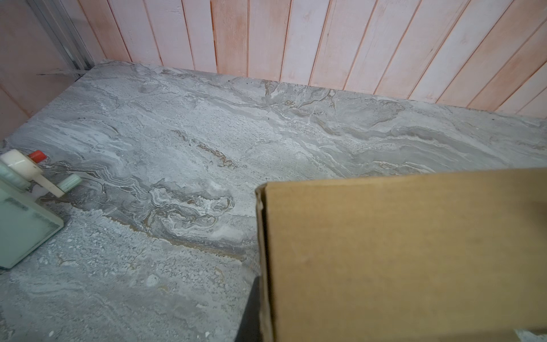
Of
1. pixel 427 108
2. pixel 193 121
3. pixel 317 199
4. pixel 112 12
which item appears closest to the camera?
pixel 317 199

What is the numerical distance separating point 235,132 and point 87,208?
0.674ft

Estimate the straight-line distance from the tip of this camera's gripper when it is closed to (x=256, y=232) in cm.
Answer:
12.8

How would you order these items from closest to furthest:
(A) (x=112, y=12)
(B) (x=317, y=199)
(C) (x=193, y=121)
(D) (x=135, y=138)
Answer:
(B) (x=317, y=199) → (D) (x=135, y=138) → (C) (x=193, y=121) → (A) (x=112, y=12)

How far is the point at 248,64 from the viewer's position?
40.4 cm

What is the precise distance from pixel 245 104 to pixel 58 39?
1.239 feet

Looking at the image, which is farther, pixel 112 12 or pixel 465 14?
pixel 112 12

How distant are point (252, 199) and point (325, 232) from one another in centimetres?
18.6

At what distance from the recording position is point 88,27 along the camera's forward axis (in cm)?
37.6

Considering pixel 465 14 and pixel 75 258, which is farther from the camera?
pixel 465 14

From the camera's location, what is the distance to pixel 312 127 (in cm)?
33.8

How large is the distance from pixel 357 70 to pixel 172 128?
37.3 cm

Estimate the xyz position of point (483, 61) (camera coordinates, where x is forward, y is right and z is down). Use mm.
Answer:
(368, 414, -206)

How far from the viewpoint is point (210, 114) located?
13.06 inches

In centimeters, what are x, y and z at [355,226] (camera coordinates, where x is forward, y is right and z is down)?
(6.4, 3.0, 1.6)

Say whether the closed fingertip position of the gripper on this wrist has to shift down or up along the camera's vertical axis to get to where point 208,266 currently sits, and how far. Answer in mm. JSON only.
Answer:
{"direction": "down", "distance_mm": 35}

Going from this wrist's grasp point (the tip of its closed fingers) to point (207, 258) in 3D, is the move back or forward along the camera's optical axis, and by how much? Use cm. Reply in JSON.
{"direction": "forward", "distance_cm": 10.7}

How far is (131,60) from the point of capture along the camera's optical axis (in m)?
0.417

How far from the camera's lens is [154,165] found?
0.262 m

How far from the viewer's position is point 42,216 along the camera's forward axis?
7.08 inches

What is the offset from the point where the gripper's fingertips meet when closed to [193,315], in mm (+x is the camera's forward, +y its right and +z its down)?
(79, -66, 66)

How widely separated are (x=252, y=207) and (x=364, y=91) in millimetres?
368

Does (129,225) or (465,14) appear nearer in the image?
(129,225)

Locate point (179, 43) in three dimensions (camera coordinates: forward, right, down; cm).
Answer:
(38.6, -17.8, -25.0)

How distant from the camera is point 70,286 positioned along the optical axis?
17.6cm

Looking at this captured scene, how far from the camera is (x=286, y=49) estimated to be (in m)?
0.380

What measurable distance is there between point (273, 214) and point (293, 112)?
0.318m
